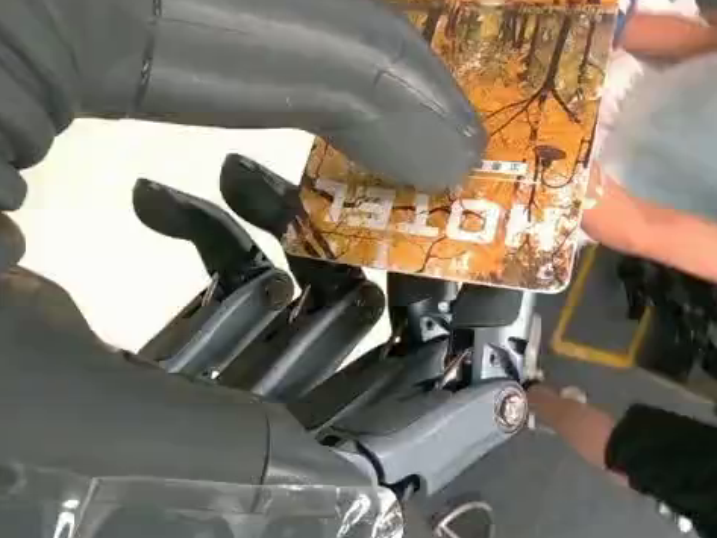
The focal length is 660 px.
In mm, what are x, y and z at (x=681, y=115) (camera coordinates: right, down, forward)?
(471, -226, 896)

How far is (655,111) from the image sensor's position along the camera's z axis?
93.2 centimetres

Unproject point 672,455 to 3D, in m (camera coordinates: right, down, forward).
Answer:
(0.734, 0.441, 1.445)

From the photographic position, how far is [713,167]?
84.9cm

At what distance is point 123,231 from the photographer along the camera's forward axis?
413 millimetres

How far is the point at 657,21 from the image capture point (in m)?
0.951

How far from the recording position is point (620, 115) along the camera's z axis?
3.218 feet

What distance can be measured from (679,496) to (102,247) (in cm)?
141.1

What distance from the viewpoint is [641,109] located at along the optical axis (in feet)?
3.130

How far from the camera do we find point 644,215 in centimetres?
76.5

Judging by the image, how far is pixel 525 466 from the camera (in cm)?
206.3

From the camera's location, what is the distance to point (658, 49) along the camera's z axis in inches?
37.75

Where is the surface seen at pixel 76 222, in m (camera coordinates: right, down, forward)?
(-0.155, -0.027, 0.396)
